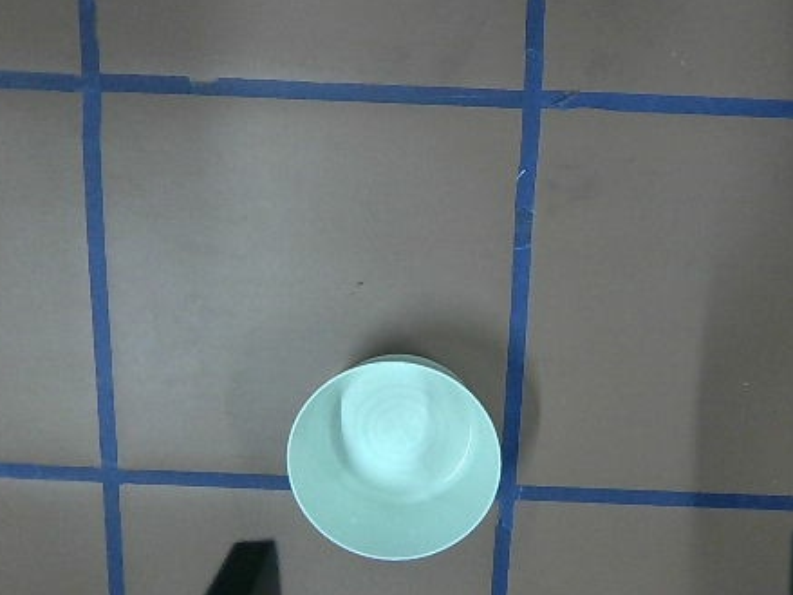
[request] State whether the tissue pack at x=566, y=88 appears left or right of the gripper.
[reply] Tissue pack not found.
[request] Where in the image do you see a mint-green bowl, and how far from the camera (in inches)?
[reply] x=396, y=456, 20.2 inches
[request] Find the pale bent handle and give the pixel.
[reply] Not visible.
